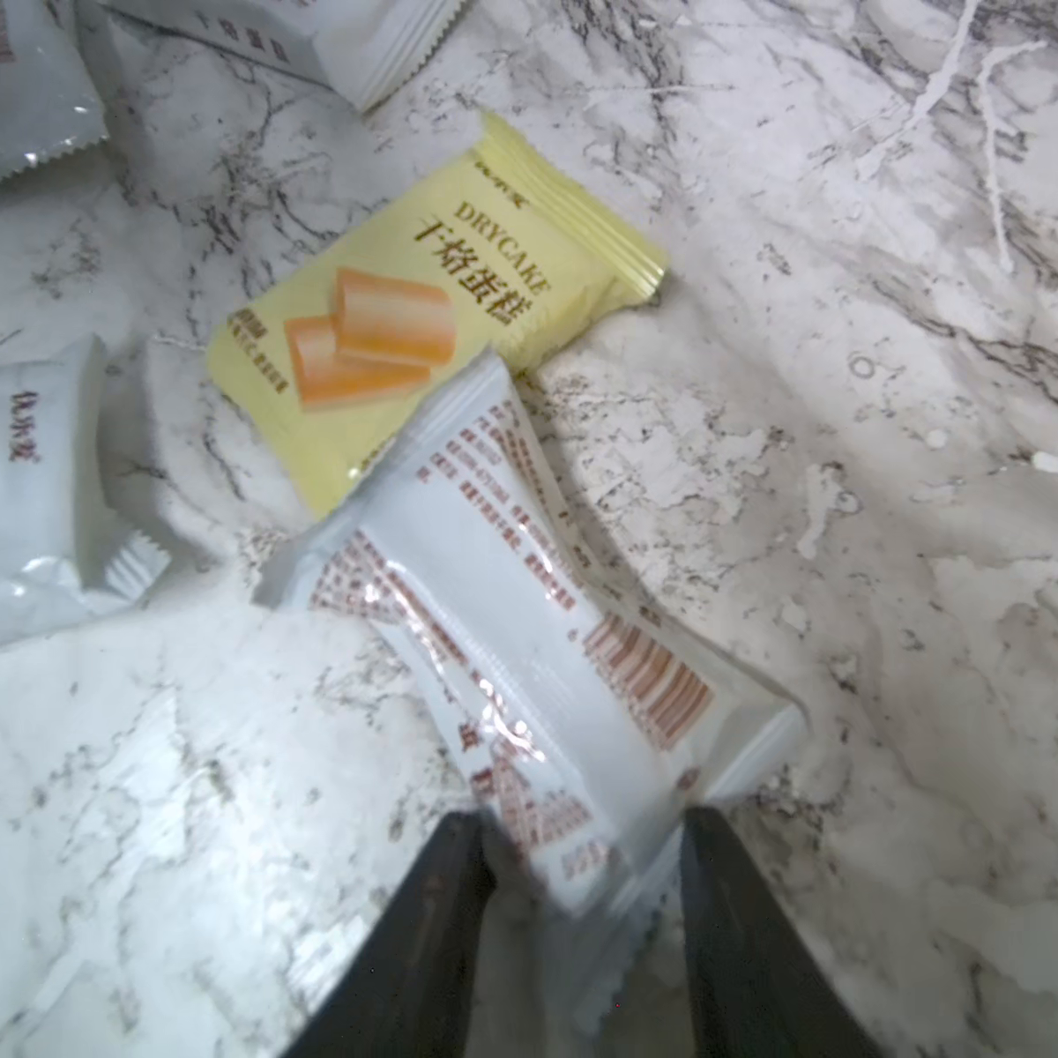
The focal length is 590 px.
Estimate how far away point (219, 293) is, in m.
0.137
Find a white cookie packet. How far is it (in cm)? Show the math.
Position in the image: (603, 725)
Edge pixels: (357, 486), (676, 858)
Apparent size = √((676 - 357)² + (858 - 486)²) = 490 px
True size ≈ 7.5 cm
Depth = focal length × true size / apparent size = 590 × 7.5 / 490 = 9.0 cm
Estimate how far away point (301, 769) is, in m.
0.104
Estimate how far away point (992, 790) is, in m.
0.105
